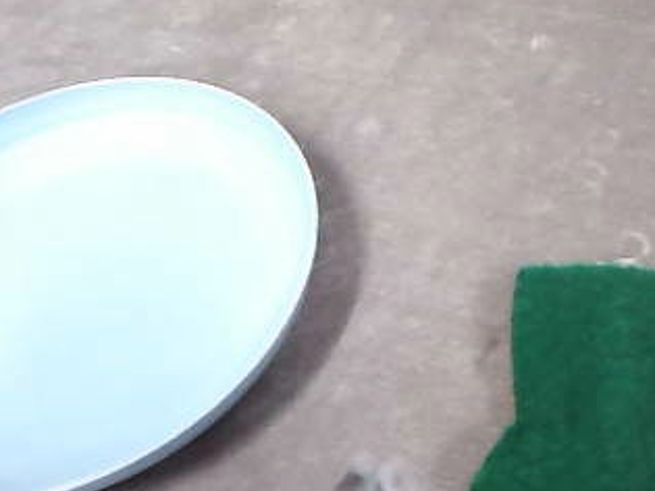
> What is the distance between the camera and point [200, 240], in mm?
376 millimetres
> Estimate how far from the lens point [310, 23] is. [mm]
460 millimetres
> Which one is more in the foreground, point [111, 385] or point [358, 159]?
Point [111, 385]
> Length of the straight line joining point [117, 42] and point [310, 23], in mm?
100 millimetres
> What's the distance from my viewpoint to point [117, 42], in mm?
485 millimetres
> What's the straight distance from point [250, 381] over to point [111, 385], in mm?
63 millimetres
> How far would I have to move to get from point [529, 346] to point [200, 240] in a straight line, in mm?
150 millimetres
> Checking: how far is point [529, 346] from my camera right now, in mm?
281 millimetres
